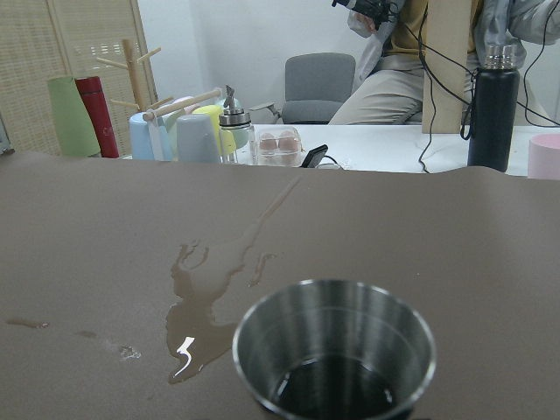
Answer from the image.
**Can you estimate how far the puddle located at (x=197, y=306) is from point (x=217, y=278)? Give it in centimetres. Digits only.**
3.7

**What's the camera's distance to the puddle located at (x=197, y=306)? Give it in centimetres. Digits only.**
30.2

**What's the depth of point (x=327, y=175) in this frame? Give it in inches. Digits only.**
21.0

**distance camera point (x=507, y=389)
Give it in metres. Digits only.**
0.215

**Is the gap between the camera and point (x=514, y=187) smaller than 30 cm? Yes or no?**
no

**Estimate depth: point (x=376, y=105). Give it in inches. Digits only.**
52.3

